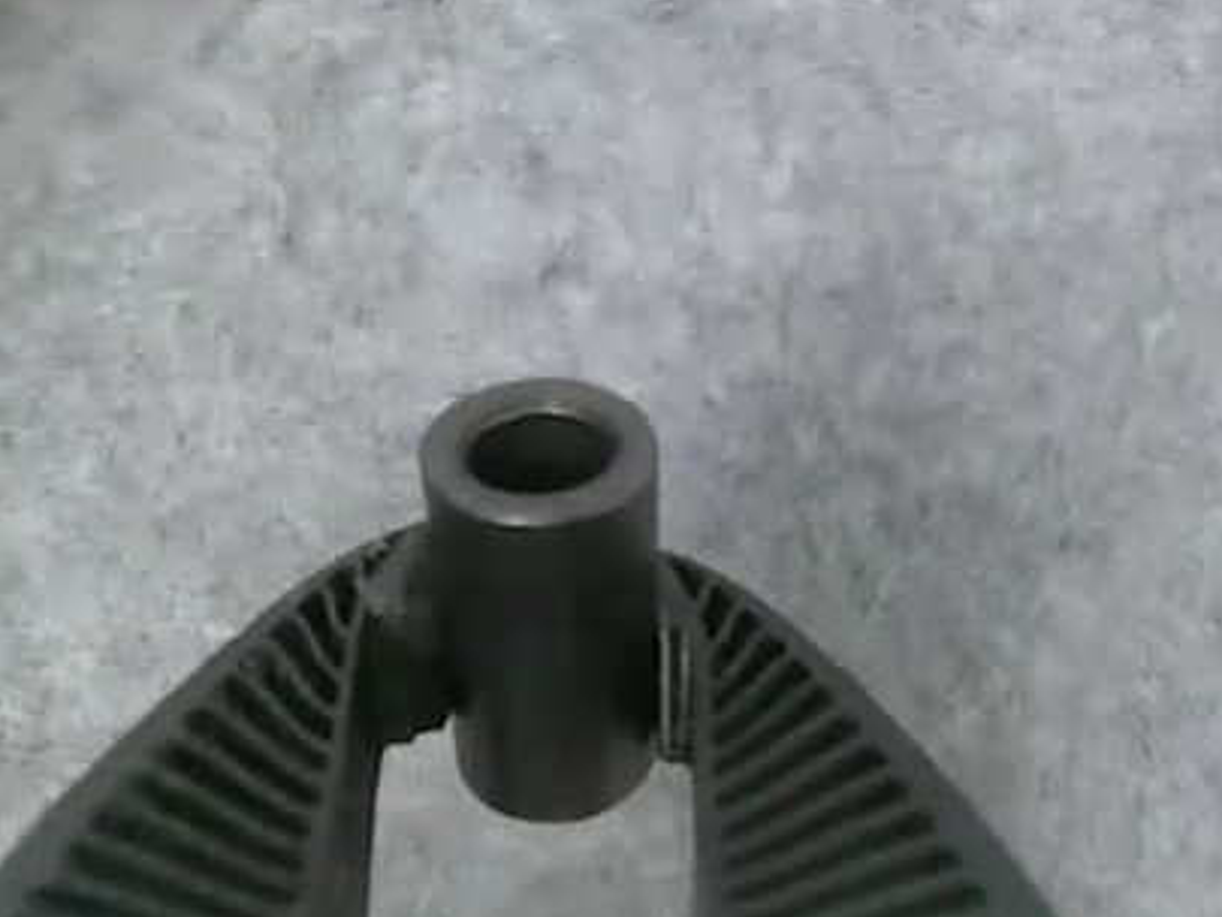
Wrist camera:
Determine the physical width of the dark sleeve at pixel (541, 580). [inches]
about 1.0 in

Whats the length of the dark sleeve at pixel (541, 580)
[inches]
about 1.6 in

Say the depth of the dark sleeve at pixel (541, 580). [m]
about 0.112 m

